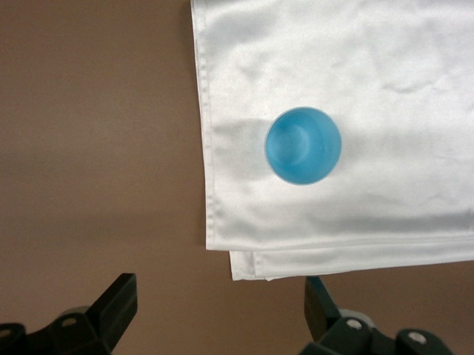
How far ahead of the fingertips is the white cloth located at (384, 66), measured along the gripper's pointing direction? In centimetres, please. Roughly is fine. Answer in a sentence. Moving straight along its axis, the tool tip reaches the level of the white cloth located at (384, 66) after 20 cm.
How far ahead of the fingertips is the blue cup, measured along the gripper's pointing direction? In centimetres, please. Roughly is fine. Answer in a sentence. Moving straight along its axis, the tool tip reaches the level of the blue cup after 20 cm.
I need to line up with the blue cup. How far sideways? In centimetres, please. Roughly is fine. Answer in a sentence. The left-right offset of the blue cup with respect to the end effector is 9 cm to the right.
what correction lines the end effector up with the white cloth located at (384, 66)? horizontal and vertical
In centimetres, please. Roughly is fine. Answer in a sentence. The lateral and vertical move bringing the gripper in line with the white cloth located at (384, 66) is 19 cm to the right and 18 cm up.
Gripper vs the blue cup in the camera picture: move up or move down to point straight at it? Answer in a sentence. In image space, the end effector points at the blue cup after moving up.
